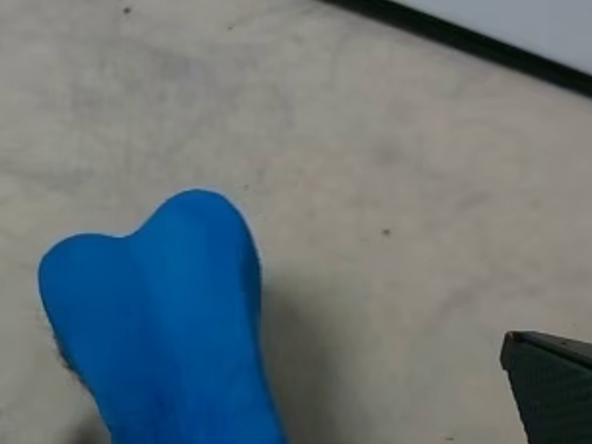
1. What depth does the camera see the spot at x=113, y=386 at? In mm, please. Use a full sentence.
From the viewpoint of this photo, the spot at x=113, y=386 is 103 millimetres away.
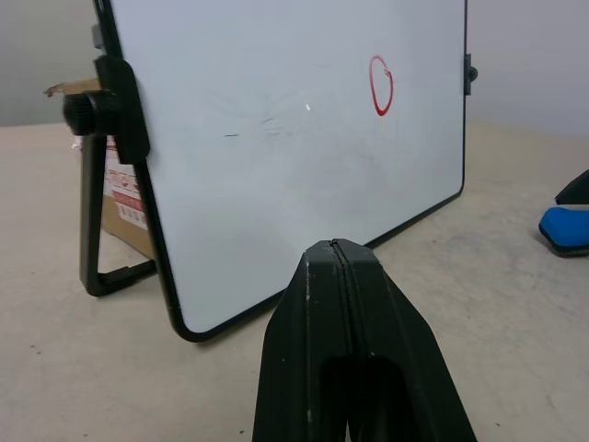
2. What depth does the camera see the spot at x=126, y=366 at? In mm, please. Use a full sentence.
From the viewpoint of this photo, the spot at x=126, y=366 is 162 millimetres away.
